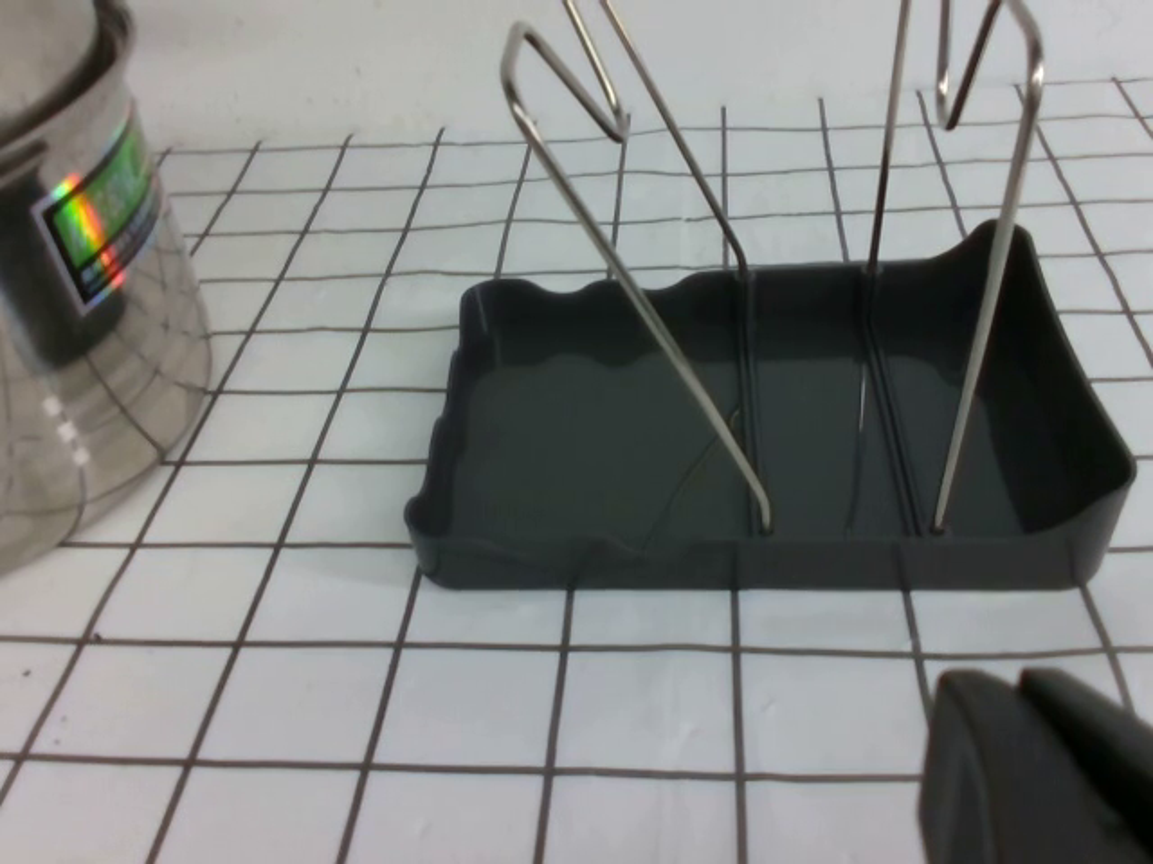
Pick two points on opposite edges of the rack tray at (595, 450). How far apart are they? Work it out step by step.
True size ≈ 21.0 cm
Edges: (442, 412), (1100, 404)
Size in the image = sqrt((1100 - 442)^2 + (412 - 404)^2) = 658 px
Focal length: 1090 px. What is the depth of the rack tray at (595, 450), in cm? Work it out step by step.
Depth = focal length * true size / size in the image = 1090 * 21.0 / 658 = 34.8 cm
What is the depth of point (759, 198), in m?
0.501
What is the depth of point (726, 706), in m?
0.297
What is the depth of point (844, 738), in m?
0.288
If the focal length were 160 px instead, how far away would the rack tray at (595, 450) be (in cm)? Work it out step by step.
Depth = focal length * true size / size in the image = 160 * 21.0 / 658 = 5.1 cm
